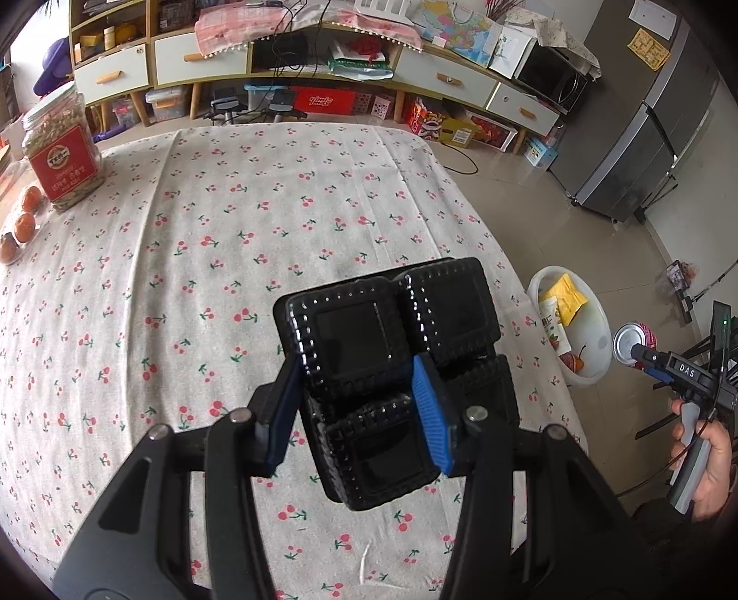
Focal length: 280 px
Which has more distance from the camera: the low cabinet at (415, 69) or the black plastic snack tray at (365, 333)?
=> the low cabinet
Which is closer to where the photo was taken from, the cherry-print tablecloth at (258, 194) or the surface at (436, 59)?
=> the cherry-print tablecloth at (258, 194)
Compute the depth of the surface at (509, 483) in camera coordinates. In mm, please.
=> 46mm
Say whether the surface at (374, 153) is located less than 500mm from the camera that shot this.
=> yes
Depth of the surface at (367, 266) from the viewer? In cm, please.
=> 25.9cm
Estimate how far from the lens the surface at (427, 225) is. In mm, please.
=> 304mm
